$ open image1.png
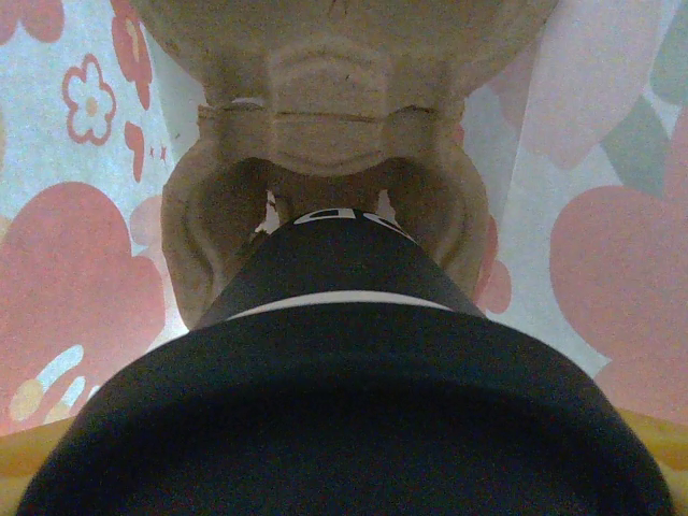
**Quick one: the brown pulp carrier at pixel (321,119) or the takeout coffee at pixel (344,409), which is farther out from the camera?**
That's the brown pulp carrier.

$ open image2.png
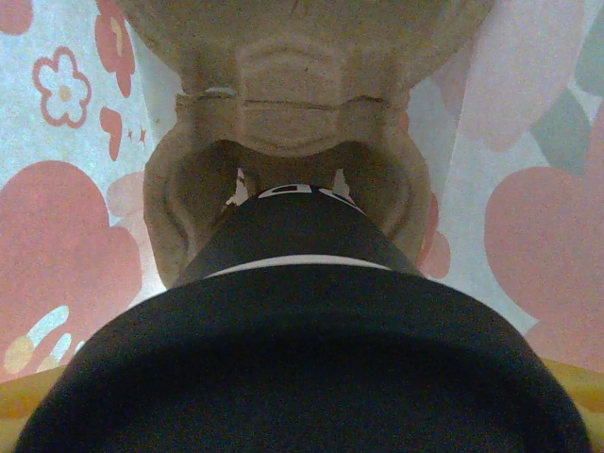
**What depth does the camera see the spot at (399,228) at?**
Roughly 6.2 inches from the viewpoint.

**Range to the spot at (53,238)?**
It's about 7.4 inches away.

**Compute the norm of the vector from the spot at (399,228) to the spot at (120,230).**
They're about 5.5 inches apart.

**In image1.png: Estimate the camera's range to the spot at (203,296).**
Roughly 6.1 inches.

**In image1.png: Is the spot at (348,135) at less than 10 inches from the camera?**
Yes

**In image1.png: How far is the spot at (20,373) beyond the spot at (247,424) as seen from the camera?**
Approximately 4.7 inches.

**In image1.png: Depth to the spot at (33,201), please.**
Looks like 6.1 inches.

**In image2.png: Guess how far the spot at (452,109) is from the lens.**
Depth: 6.7 inches.

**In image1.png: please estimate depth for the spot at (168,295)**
Around 6.8 inches.

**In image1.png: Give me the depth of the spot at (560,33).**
Around 6.0 inches.

